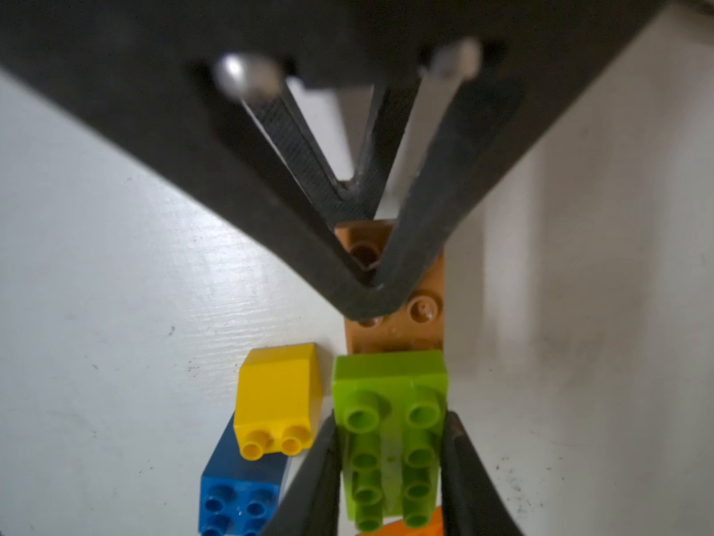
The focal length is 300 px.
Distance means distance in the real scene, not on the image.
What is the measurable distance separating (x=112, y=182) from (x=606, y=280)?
0.23 meters

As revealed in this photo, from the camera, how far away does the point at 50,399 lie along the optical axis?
163 mm

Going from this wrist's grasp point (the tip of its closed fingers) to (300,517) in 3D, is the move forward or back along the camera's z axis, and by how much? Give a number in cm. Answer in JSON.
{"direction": "back", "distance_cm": 3.2}

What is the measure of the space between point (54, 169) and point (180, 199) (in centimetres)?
4.6

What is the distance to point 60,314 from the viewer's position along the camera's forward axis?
148mm

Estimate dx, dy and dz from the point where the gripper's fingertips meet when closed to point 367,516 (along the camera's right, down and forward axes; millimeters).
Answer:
(-5, 27, 5)

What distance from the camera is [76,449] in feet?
0.57

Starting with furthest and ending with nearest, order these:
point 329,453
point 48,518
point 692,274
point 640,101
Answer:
1. point 48,518
2. point 692,274
3. point 640,101
4. point 329,453

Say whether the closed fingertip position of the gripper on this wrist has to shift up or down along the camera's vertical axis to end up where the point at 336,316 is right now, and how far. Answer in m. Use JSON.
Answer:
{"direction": "up", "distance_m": 0.027}

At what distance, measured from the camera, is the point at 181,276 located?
14.4 cm

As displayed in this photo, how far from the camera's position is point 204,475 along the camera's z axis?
5.14 inches

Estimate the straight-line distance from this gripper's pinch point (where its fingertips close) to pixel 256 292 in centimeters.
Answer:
8.6

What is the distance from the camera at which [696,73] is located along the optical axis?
118 millimetres

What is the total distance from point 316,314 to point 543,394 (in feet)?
0.47

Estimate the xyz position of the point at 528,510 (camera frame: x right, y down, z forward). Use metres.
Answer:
(0.122, 0.161, 0.205)

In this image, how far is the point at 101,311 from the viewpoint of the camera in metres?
0.15

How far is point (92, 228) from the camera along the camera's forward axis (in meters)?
0.14

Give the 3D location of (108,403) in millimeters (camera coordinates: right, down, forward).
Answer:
(-125, 64, 165)

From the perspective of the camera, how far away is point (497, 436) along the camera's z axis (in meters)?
0.18

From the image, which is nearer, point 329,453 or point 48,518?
point 329,453

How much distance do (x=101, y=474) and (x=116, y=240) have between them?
0.424ft

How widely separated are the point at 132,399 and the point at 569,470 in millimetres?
268

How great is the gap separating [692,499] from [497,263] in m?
0.26

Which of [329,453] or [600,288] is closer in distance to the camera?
[329,453]

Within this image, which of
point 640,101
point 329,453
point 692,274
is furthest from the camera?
point 692,274

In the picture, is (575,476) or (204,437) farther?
(575,476)

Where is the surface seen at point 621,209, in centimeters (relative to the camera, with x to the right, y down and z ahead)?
(13.1, -2.7, 13.7)
